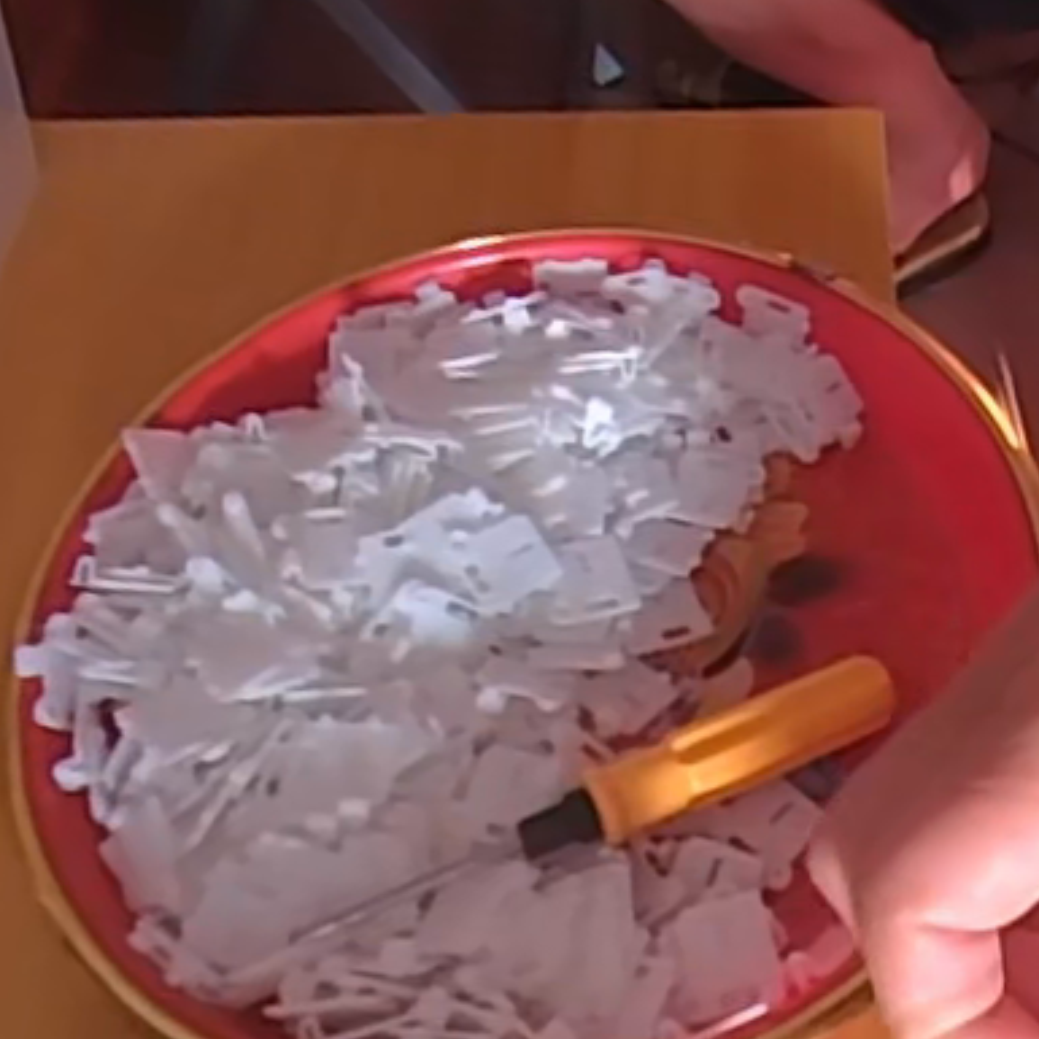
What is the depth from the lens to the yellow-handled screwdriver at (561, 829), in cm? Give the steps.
Edges: (217, 984), (896, 695)
Physical span across the line of sight: about 14.6 cm
Span in the image = sqrt((896 - 217)^2 + (984 - 695)^2) = 738 px
Focal length: about 1530 px
Distance = focal length * physical span / span in the image = 1530 * 14.6 / 738 = 30.3 cm
